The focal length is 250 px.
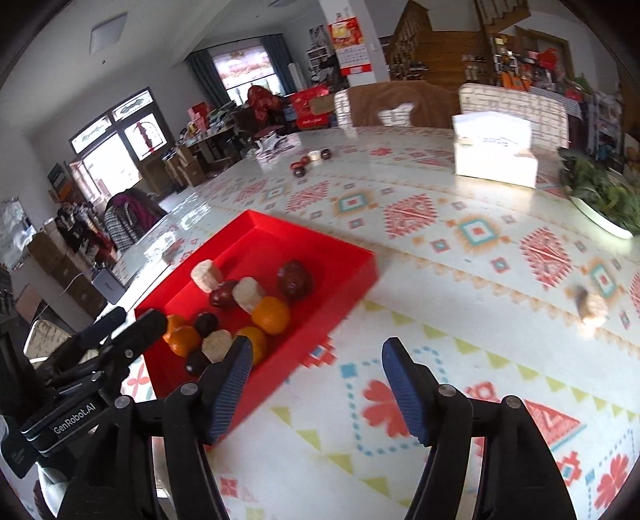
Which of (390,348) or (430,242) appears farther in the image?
(430,242)

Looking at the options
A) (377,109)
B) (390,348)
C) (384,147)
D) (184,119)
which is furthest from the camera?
(184,119)

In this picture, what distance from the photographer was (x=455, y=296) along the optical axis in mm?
194

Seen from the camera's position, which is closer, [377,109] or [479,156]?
[479,156]

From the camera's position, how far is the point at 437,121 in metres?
0.65

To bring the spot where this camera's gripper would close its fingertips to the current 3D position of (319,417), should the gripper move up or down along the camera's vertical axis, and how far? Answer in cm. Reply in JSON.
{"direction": "down", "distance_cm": 6.9}

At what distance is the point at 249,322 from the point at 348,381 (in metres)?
0.12

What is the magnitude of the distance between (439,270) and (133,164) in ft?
18.12

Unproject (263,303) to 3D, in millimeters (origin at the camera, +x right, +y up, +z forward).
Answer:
(-46, -24, 214)

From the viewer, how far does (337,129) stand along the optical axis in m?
0.71

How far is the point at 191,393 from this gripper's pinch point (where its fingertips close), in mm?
74

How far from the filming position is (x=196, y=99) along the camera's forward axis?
3.98 m

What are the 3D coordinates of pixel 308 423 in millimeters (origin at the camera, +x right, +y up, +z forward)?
(-6, -110, 160)

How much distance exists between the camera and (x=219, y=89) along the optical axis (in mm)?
4155

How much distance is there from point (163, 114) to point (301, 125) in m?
3.66

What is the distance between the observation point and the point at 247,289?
0.23 m

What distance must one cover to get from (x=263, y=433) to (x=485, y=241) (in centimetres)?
28.6

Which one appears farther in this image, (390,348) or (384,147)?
(384,147)

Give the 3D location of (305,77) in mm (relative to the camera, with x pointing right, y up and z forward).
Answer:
(-312, 5561, 5223)

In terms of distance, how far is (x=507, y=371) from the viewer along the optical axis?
0.13 meters

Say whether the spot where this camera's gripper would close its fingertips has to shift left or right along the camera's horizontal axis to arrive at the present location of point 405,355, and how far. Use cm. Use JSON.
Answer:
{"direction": "right", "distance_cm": 3.7}

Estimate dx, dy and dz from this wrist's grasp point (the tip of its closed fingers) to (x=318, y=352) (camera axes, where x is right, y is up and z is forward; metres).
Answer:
(0.001, -0.028, 0.072)

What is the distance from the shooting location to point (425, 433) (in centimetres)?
6.0

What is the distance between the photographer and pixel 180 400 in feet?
0.21

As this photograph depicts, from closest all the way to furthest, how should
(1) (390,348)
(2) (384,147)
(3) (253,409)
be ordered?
(1) (390,348)
(3) (253,409)
(2) (384,147)

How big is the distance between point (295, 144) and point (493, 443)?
825mm

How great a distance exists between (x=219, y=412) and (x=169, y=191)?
5.39 metres
